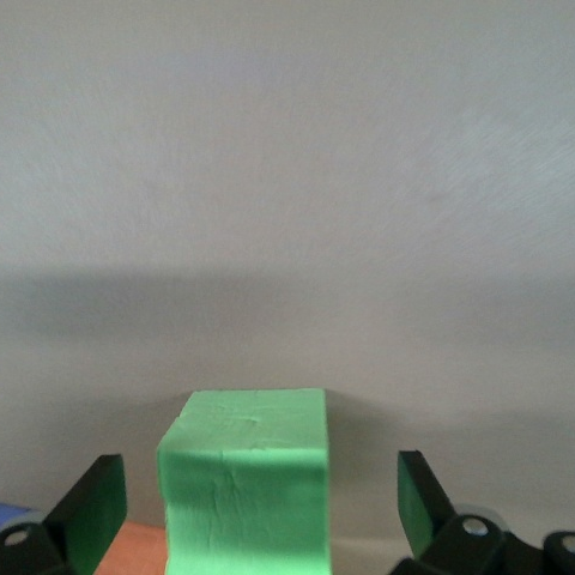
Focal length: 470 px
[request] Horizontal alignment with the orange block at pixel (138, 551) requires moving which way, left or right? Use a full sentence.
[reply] To bring the tool in line with the orange block at pixel (138, 551), nudge it left.
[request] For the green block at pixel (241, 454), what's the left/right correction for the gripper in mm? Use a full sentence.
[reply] Relative to the jaws, the side-to-side position of the green block at pixel (241, 454) is 6 mm to the left.
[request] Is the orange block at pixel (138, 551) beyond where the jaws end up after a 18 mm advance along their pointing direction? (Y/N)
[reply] Y
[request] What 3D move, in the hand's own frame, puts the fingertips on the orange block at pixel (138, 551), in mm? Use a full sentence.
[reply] The fingertips will meet the orange block at pixel (138, 551) after a gripper-frame move of 59 mm to the left, 63 mm down and 37 mm forward.
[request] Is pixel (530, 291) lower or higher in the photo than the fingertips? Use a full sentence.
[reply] Pixel (530, 291) is higher in the photo.
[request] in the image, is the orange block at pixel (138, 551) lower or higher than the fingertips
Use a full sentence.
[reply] In the image, the orange block at pixel (138, 551) appears lower than the fingertips.
